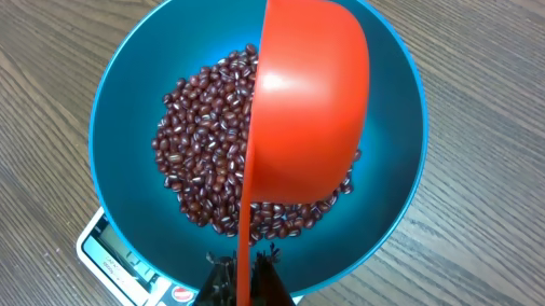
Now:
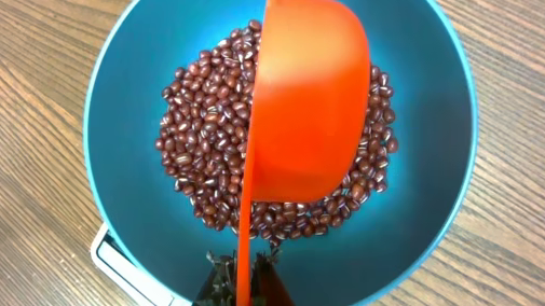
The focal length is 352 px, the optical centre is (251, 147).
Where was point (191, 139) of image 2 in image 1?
[184, 141]
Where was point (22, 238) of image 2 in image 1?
[10, 230]
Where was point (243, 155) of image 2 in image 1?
[231, 156]
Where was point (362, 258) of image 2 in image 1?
[327, 254]
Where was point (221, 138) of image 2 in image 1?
[212, 141]
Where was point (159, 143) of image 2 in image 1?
[154, 143]
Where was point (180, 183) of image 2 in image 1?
[170, 180]
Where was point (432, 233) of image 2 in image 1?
[384, 228]
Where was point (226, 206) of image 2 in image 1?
[209, 203]
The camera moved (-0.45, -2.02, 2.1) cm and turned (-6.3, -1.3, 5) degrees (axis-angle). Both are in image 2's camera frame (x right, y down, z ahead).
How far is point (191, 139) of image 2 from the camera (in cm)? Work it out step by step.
Match in image 1: (184, 141)
Lens distortion: small
Corrected for the turn = (184, 141) rotated by (6.3, 1.3, -5) degrees = (190, 108)
Disparity in y = 108 - 139 = -31 px
Pixels from centre = 108 - 147 = -39 px
Depth = (focal length × move down - pixels from centre × move ahead) / disparity = (352 × (-2.02) - (-39) × 2.1) / (-31) = (-711.04 - (-81.9)) / (-31) = -629.14 / (-31) = 20.3 cm
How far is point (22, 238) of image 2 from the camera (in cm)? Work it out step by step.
Match in image 1: (10, 230)
Lens distortion: small
Corrected for the turn = (10, 230) rotated by (6.3, 1.3, -5) degrees = (33, 209)
Disparity in y = 209 - 238 = -29 px
Pixels from centre = 209 - 147 = 62 px
Depth = (focal length × move down - pixels from centre × move ahead) / disparity = (352 × (-2.02) - 62 × 2.1) / (-29) = (-711.04 - 130.2) / (-29) = -841.24 / (-29) = 29.0 cm
